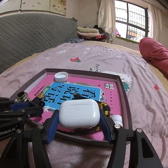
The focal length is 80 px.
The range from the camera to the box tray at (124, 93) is 19.2 cm.
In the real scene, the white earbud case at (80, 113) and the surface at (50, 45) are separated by 105.6 cm, point to point.
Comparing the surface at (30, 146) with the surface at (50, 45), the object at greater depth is the surface at (50, 45).
